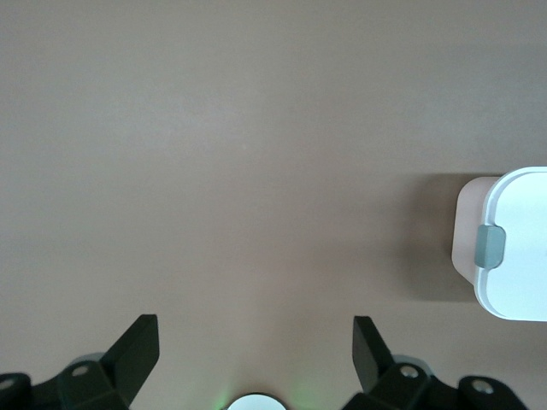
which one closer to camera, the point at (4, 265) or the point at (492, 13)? the point at (492, 13)
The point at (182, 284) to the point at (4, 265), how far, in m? around 0.373 meters
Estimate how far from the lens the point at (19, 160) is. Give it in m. around 0.646 meters
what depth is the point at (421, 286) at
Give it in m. around 0.664 meters
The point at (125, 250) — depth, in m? around 0.669 meters
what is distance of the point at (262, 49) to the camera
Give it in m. around 0.603 meters
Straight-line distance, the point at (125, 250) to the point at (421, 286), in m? around 0.604 meters
